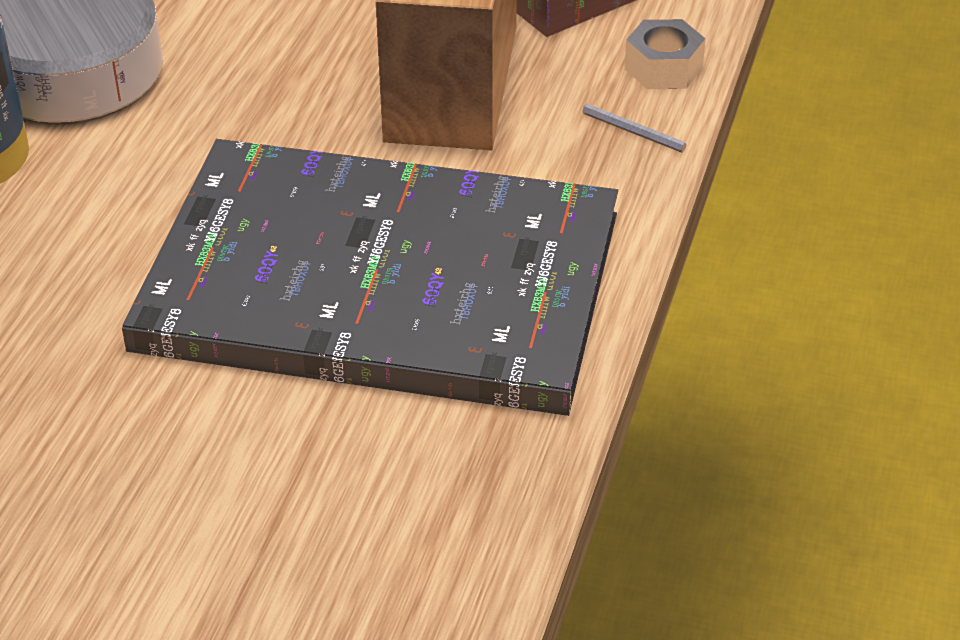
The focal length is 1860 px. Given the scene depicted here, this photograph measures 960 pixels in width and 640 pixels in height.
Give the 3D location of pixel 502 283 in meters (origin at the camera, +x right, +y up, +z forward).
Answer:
(0.009, 0.015, 0.746)

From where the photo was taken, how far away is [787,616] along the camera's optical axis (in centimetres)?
165.7

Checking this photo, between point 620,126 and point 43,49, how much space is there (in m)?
0.260

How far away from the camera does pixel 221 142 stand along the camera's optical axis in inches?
32.05

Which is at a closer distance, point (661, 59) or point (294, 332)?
point (294, 332)

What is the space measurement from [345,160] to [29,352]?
0.160 m

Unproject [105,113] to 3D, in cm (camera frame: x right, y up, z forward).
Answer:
(-17.0, 9.4, 84.5)

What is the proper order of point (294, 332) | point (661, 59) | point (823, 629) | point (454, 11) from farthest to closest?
1. point (823, 629)
2. point (661, 59)
3. point (454, 11)
4. point (294, 332)

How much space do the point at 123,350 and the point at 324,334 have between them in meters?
0.082

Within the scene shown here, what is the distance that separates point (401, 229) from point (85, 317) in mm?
134

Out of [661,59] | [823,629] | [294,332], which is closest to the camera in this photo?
[294,332]

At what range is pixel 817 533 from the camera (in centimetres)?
172.6

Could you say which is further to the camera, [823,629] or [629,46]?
[823,629]

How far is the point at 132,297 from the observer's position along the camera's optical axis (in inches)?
29.99

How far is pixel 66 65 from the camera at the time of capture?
2.702 feet

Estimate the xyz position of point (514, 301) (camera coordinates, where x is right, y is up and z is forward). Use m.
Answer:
(0.014, 0.007, 0.739)

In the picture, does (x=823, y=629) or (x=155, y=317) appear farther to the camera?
(x=823, y=629)

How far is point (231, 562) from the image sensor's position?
66.0 centimetres

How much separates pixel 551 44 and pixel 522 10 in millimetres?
26

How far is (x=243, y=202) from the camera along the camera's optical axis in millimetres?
784

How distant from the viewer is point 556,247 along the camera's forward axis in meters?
0.762

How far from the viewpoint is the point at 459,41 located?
0.792 m

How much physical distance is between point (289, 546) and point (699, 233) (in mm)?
1417
